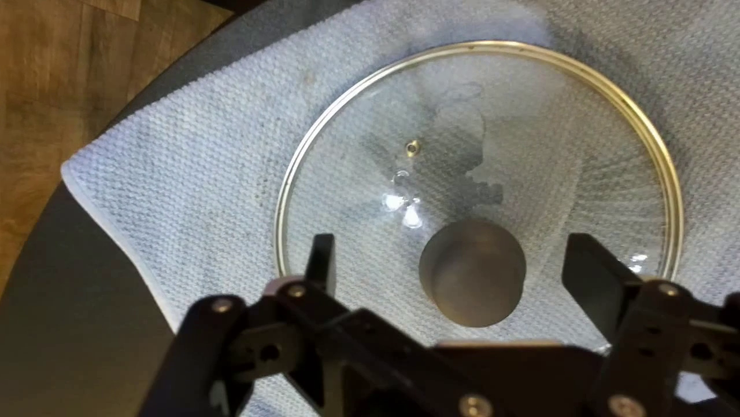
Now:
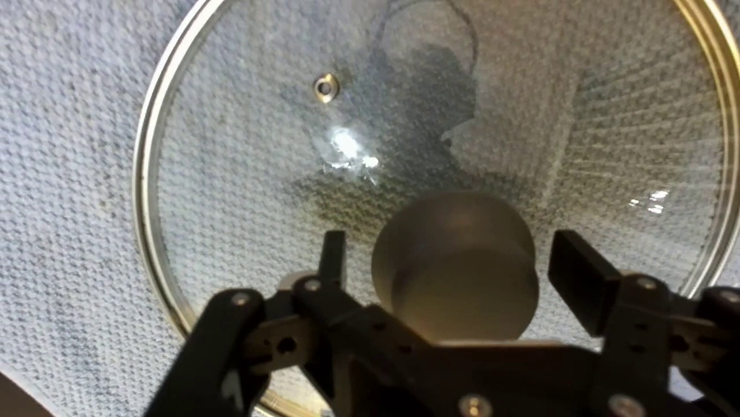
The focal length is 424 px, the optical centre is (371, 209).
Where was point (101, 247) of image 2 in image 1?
[247, 223]
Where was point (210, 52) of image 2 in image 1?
[345, 117]
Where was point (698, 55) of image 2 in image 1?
[648, 161]
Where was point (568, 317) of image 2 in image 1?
[552, 330]
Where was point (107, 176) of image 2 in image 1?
[265, 180]
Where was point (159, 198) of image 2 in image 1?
[292, 198]
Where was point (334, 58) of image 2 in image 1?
[418, 130]
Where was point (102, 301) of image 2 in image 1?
[236, 260]
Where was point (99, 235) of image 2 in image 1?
[248, 216]
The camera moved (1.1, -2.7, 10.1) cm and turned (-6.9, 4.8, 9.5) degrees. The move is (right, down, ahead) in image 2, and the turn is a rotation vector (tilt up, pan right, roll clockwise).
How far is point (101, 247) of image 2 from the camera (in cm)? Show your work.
In image 1: (247, 223)
Lens distortion: small
Without the rotation = (247, 223) rotated by (6.9, -4.8, -9.5) degrees = (207, 196)
Disparity in x = 207 − 101 = 106 px
Pixels from centre = 207 − 371 = -164 px
Depth = (focal length × move right − pixels from centre × move ahead) / disparity = (424 × 1.1 − (-164) × 10.1) / 106 = (466.4 − (-1656.4)) / 106 = 2122.8 / 106 = 20.0 cm
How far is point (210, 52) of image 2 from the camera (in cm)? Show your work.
In image 1: (345, 117)
Lens distortion: small
Without the rotation = (345, 117) rotated by (6.9, -4.8, -9.5) degrees = (288, 70)
Disparity in x = 288 − 210 = 78 px
Pixels from centre = 288 − 371 = -83 px
Depth = (focal length × move right − pixels from centre × move ahead) / disparity = (424 × 1.1 − (-83) × 10.1) / 78 = (466.4 − (-838.3)) / 78 = 1304.7 / 78 = 16.7 cm
